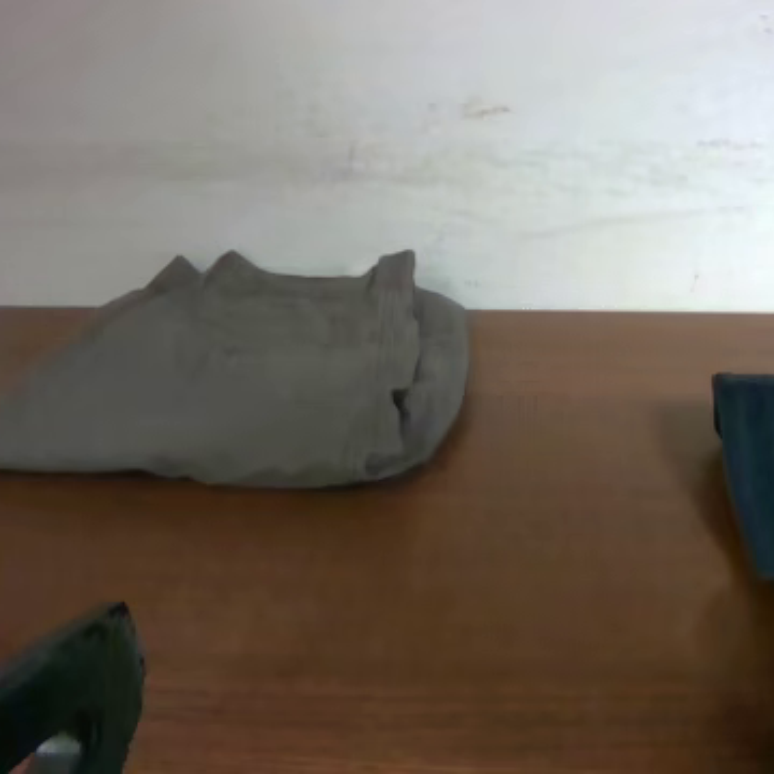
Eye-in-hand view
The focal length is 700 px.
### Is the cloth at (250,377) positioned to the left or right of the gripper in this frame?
left

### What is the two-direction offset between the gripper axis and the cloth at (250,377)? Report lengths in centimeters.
left by 15.9 cm, then down by 12.9 cm

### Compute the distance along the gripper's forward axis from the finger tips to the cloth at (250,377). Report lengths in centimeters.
35.6 cm

